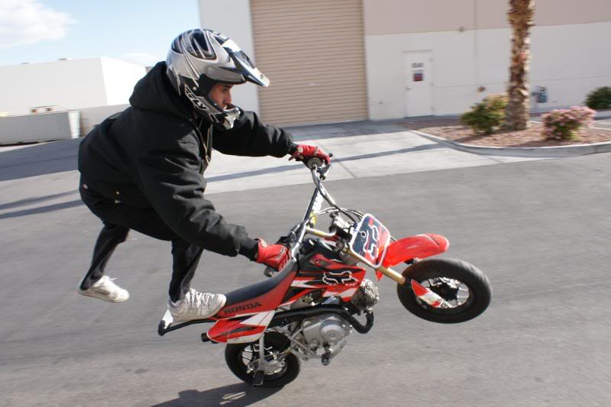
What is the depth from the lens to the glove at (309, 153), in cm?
208.0
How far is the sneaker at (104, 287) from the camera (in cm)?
242.0
